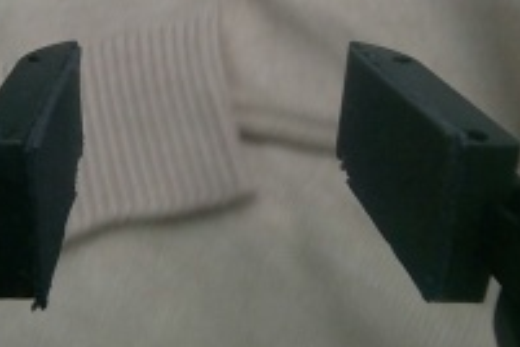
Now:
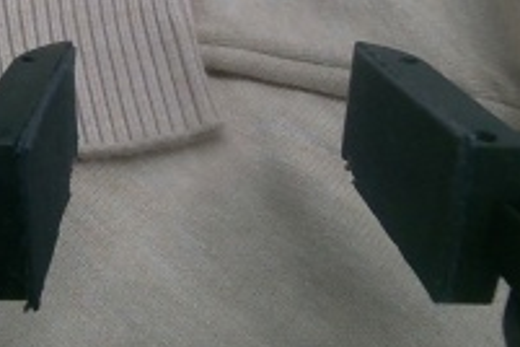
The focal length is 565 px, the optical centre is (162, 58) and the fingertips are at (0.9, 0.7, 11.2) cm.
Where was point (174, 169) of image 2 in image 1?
[214, 231]
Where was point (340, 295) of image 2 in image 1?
out of view
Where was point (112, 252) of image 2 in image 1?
[159, 307]
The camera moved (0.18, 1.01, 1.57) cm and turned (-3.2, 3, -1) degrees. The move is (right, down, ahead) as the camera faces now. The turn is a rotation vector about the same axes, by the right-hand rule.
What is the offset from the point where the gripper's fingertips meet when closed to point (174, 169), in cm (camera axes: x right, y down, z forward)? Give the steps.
Match in image 1: (214, 231)
Lens distortion: small
Corrected for the turn = (214, 231) rotated by (3.2, -3, 1) degrees = (181, 197)
Disparity in y = 197 - 169 = 28 px
Pixels from centre = 197 - 58 = 139 px
Depth = (focal length * move down - pixels from centre * move ahead) / disparity = (565 * 1.01 - 139 * 1.57) / 28 = (570.65 - 218.23) / 28 = 352.42 / 28 = 12.6 cm
Right of the camera = (x - centre x) * depth / focal length = (174 - 162) * 12.6 / 565 = 0.3 cm
Down from the camera = (y - centre y) * depth / focal length = (169 - 58) * 12.6 / 565 = 2.5 cm
From the fingertips = (right, down, depth) - fingertips = (0.3, 2.5, 12.6) - (0.9, 0.7, 11.2) = (-0.6, 1.8, 1.4) cm
Between the fingers? no
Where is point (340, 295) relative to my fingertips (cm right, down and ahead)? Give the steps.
Match in image 1: out of view, so can't triangulate
Depth ~ 11.5 cm
Right of the camera = (x - centre x) * depth / focal length = (340 - 162) * 11.5 / 565 = 3.6 cm
Down from the camera = (y - centre y) * depth / focal length = (295 - 58) * 11.5 / 565 = 4.8 cm
From the fingertips = (right, down, depth) - fingertips = (3.6, 4.8, 11.5) - (0.9, 0.7, 11.2) = (2.7, 4.1, 0.3) cm
Between the fingers? no
